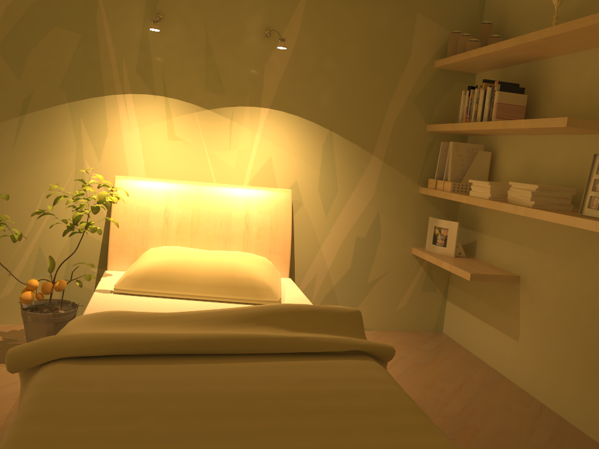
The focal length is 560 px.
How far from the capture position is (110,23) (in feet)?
10.1

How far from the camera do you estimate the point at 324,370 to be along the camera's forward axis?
184 centimetres

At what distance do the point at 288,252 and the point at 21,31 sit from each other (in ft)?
6.17

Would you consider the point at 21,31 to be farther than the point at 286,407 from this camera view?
Yes

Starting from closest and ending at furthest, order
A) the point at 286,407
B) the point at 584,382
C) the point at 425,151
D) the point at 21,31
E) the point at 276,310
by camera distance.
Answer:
the point at 286,407, the point at 276,310, the point at 584,382, the point at 21,31, the point at 425,151

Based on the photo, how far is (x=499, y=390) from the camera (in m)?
2.91

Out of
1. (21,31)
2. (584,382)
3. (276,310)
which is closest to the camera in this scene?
(276,310)

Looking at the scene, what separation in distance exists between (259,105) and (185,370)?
1972 millimetres

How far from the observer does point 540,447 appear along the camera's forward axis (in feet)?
7.69

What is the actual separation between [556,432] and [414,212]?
5.21 feet

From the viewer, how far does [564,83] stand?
9.11ft

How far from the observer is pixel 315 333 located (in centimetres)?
221

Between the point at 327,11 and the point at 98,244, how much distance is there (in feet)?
6.30

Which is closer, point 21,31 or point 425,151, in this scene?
point 21,31

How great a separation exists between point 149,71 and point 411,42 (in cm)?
160

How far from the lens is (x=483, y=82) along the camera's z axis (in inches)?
122

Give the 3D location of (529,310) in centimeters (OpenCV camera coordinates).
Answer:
(121, 45, 294)

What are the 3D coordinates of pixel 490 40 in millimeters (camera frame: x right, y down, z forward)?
(1101, -1063, 3209)

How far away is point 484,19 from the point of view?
11.6 ft

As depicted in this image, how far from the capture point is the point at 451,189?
3286 millimetres

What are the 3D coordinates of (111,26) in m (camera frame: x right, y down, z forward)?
(-1.03, -1.09, 3.09)

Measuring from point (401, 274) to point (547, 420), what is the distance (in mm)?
1333
